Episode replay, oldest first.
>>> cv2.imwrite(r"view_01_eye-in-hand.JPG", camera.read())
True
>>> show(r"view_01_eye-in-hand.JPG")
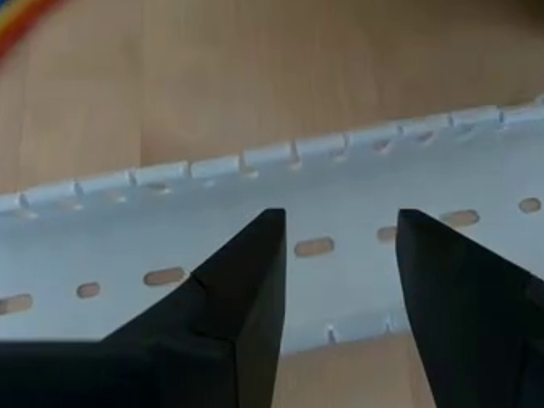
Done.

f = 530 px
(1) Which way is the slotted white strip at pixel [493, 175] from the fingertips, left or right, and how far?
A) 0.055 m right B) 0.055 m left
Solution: A)
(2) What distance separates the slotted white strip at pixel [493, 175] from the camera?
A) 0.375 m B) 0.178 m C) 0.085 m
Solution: B)
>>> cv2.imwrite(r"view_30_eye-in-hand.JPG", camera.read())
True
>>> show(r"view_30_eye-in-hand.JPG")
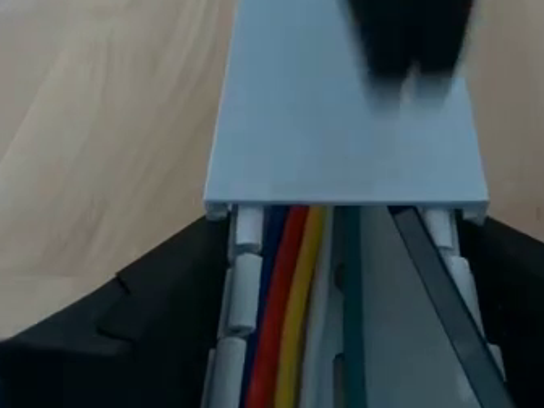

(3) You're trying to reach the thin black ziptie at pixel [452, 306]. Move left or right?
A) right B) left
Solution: A)
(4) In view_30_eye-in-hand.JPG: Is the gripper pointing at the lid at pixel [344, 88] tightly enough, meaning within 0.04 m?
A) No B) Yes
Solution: B)
